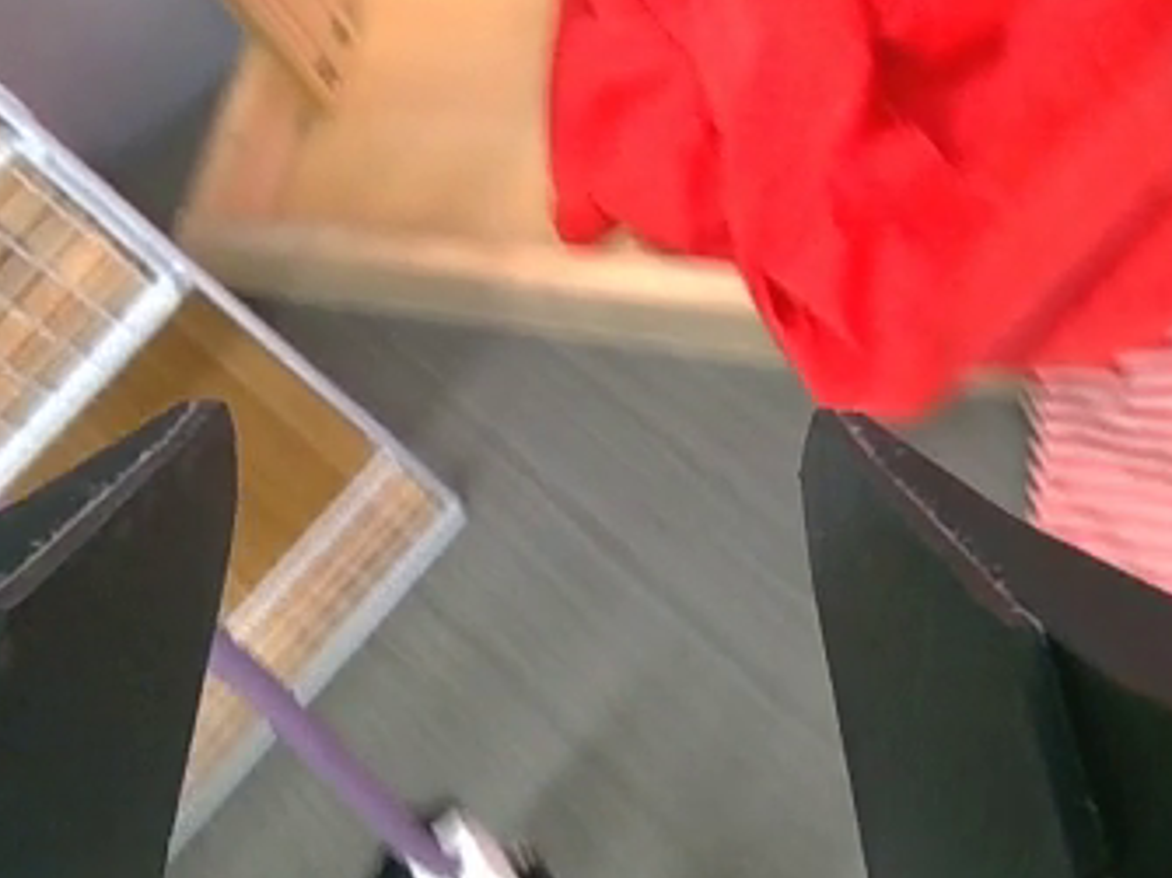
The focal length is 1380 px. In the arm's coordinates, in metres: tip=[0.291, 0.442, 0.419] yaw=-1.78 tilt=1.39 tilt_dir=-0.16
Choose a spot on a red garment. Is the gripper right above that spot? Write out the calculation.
Red garment: at (1009, 117)
Going straight down, the gripper lands at: (836, 849)
Offset right in the picture ≈ 0.090 m
Offset up in the picture ≈ 0.217 m
Picture right, in the arm's axes = (cos(yaw), sin(yaw)) = (cos(-1.78), sin(-1.78)) = (-0.208, -0.978)
Picture up, in the arm's axes = (-sin(yaw), cos(yaw)) = (0.978, -0.208)
Move = offset right · picture right + offset up · picture up = 0.090 · (-0.208, -0.978) + 0.217 · (0.978, -0.208) = (0.194, -0.133) m
Target = tip + move = (0.291, 0.442) + (0.194, -0.133) = (0.485, 0.309) m
Distance to move = √(0.194² + (-0.133)²) = 0.235 m
Lined up (within 0.02 m)? 0.235 ≥ 0.02, so no
